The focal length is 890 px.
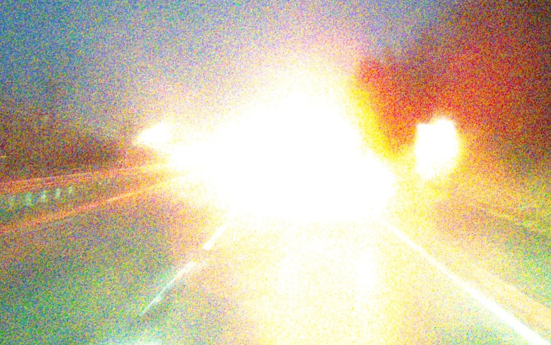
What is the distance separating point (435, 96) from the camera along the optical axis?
130 feet

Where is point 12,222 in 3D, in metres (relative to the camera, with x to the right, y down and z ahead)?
(-4.91, 0.89, 17.06)

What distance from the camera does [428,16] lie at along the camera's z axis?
39291 mm

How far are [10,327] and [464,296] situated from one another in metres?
4.58

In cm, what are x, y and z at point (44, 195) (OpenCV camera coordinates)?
(-624, 58, 2460)

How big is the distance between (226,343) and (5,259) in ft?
21.1

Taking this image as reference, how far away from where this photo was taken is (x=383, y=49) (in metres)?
39.7

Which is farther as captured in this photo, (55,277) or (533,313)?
(55,277)

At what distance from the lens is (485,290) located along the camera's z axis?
1011cm

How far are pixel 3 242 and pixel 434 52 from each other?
1097 inches

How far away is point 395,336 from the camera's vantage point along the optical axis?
736 cm

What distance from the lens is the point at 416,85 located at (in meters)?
39.7

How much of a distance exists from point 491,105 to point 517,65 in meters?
3.32

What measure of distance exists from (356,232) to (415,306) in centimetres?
757

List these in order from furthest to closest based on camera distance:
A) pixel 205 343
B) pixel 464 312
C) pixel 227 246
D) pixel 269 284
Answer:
pixel 227 246 → pixel 269 284 → pixel 464 312 → pixel 205 343

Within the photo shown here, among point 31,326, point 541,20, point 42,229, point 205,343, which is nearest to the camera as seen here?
point 205,343

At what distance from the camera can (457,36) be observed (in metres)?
39.3

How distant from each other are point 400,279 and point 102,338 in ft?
15.4

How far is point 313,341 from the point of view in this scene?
7.23 m

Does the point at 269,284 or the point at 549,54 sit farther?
the point at 549,54

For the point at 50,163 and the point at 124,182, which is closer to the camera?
the point at 124,182

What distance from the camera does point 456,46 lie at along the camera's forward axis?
129 feet

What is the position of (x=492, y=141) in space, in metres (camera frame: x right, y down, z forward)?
(9.47, -1.28, 38.28)
